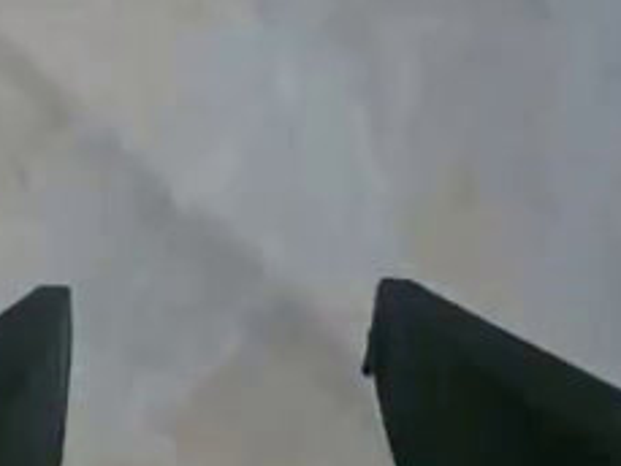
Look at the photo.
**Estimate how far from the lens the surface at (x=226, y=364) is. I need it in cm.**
20.4 cm

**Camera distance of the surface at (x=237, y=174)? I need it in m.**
0.204 m

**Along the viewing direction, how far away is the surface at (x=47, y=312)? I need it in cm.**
9.3 cm

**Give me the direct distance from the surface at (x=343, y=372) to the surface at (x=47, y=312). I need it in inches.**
4.9 in

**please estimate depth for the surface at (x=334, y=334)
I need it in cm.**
20.9 cm

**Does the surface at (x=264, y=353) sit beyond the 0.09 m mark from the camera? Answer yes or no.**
yes

